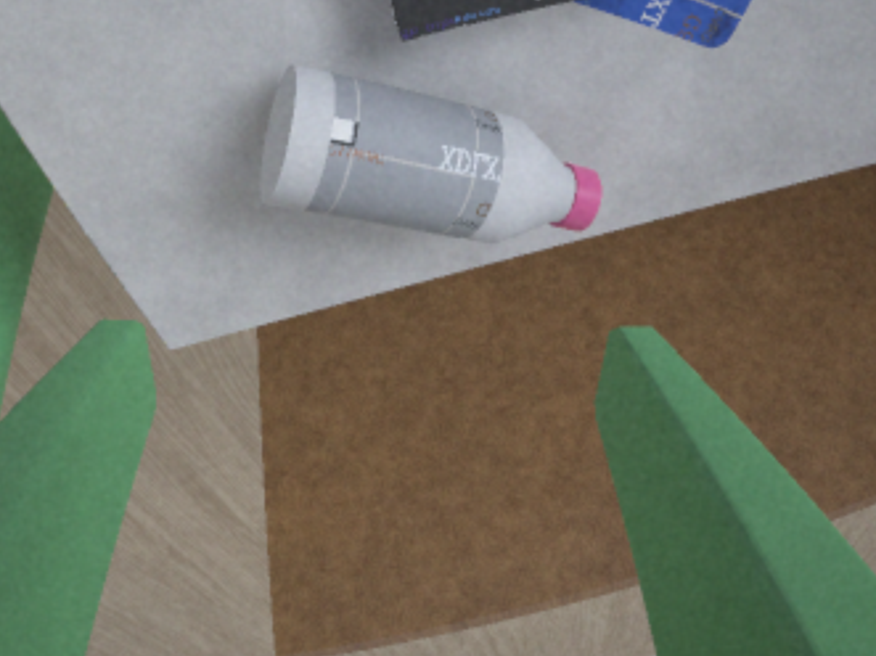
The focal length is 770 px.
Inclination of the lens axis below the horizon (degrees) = 39
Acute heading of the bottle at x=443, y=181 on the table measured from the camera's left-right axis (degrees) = 23
